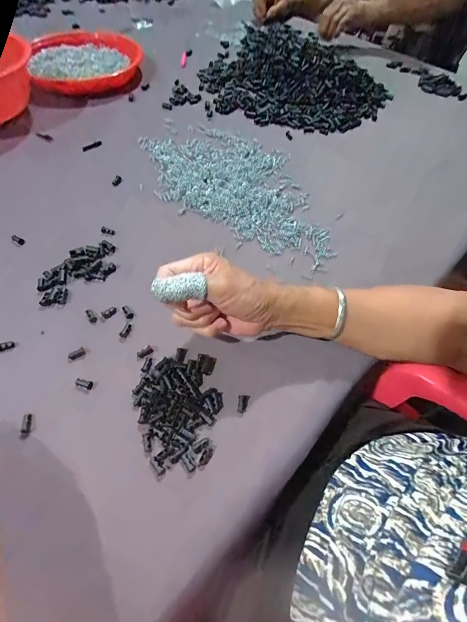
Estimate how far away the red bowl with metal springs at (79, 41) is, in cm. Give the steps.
Opposite edges: (29, 59), (142, 59)
Real size ~ 23.3 cm
Size in the image = 142 - 29 = 113 px
Focal length ~ 340 px
Distance from the camera = focal length * real size / size in the image = 340 * 23.3 / 113 = 70.1 cm
